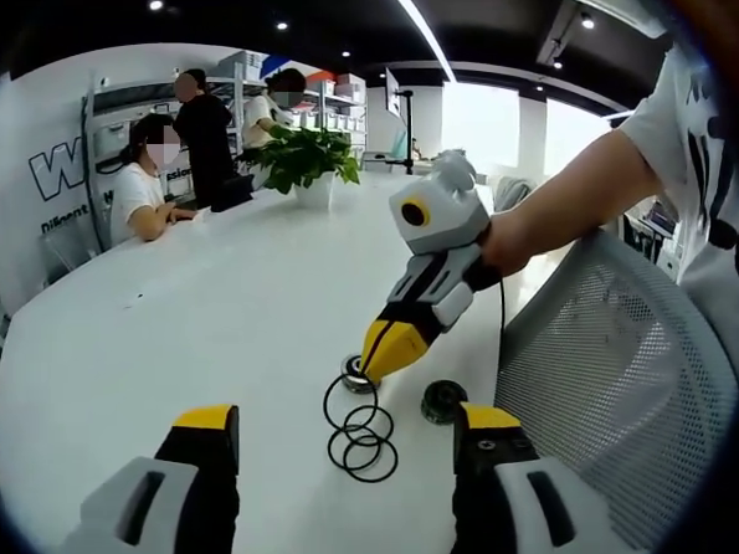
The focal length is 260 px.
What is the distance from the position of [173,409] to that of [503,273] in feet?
1.22

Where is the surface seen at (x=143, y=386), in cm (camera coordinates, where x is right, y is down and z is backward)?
(-27.4, 13.0, -21.0)

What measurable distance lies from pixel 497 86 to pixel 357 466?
568.1cm

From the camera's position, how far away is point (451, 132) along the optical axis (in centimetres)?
420.1

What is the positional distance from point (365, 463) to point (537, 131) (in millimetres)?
5449

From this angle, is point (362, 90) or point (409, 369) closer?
point (409, 369)

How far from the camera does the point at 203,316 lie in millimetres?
342

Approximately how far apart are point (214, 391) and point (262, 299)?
18.1 centimetres

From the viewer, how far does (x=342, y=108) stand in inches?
147.14

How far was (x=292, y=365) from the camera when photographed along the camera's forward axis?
271 millimetres

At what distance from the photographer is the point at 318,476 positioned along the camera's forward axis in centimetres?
16.2

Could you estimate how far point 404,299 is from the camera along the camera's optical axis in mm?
223

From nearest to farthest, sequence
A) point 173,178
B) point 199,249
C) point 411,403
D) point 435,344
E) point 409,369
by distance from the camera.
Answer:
point 411,403 < point 409,369 < point 435,344 < point 199,249 < point 173,178

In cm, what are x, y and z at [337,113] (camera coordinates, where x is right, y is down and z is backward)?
(-49.1, -264.4, -364.4)

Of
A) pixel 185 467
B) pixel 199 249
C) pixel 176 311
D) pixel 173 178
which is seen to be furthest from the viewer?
pixel 173 178

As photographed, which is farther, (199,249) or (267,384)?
(199,249)

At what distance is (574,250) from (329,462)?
0.34 m

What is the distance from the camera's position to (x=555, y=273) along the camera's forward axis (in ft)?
0.90

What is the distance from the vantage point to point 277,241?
0.61 metres

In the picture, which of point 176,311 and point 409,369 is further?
point 176,311

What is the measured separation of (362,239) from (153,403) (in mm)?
531

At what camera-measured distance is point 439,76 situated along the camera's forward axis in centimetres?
390.9

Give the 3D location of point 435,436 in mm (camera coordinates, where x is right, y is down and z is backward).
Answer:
(60, 140, -196)
